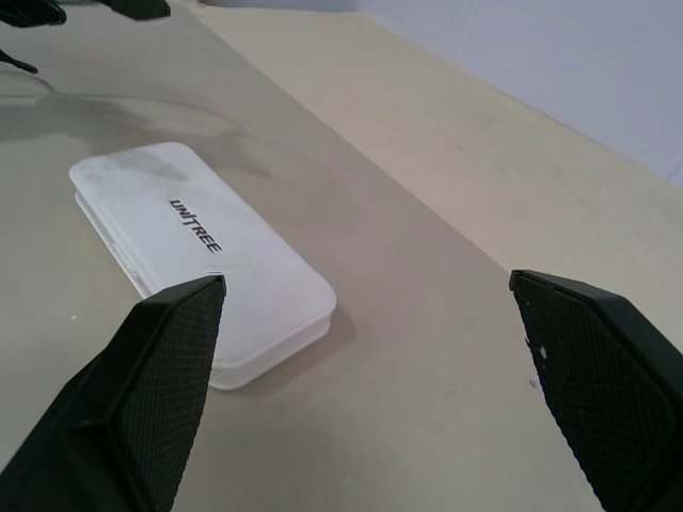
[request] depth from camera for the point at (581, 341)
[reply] Estimated at 7.4cm.
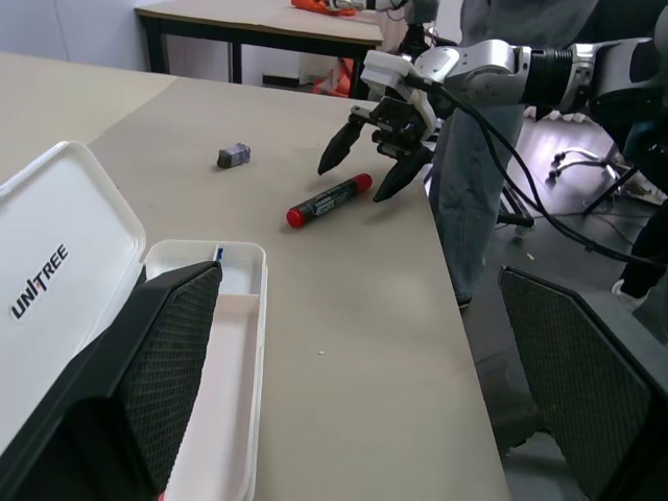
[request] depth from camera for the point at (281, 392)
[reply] Estimated at 24.4cm.
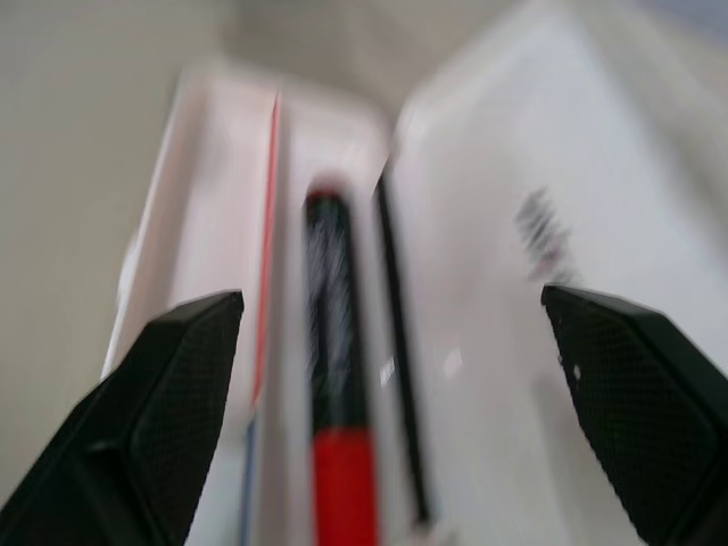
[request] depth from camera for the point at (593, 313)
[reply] Estimated at 8.2cm.
